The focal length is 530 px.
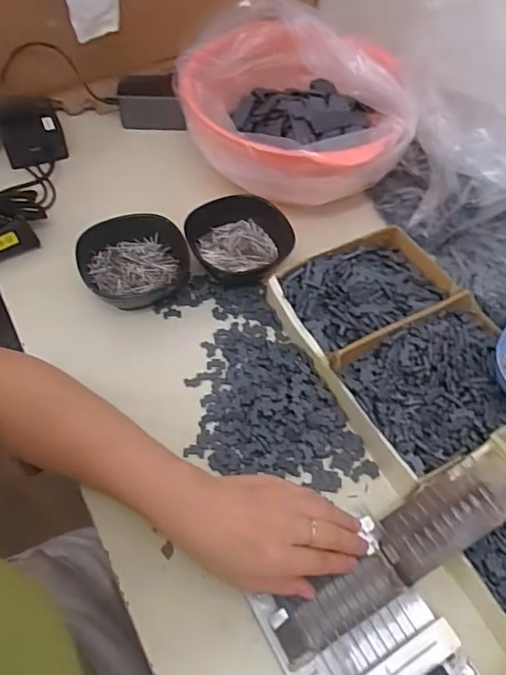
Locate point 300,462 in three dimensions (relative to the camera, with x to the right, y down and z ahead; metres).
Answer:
(0.041, 0.108, 0.462)

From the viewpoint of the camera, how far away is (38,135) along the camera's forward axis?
0.643m

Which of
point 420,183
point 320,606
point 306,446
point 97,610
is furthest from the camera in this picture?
point 420,183

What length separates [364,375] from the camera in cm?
47.2

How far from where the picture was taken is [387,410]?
460mm

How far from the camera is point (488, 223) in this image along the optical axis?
56.2 cm

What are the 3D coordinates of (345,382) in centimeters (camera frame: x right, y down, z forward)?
(8.1, 4.0, 46.7)

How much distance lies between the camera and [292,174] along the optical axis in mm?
557

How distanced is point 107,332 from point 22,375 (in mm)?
143

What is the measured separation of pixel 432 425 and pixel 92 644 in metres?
0.359

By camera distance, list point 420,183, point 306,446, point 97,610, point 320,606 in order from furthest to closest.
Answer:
point 420,183
point 97,610
point 306,446
point 320,606

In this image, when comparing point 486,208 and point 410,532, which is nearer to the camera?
point 410,532

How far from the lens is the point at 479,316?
51.1cm

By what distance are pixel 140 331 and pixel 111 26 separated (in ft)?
1.257

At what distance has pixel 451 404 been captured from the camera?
0.458 m

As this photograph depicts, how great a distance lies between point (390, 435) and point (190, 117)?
409 millimetres

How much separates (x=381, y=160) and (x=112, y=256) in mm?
297

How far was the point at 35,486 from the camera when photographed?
97.3 cm

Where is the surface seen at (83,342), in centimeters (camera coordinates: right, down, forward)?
(-17.3, 0.5, 54.5)

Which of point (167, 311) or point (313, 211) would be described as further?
point (313, 211)

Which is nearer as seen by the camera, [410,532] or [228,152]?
[410,532]

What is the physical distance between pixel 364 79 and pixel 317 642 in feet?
1.792

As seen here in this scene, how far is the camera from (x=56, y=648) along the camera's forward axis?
1.070 feet
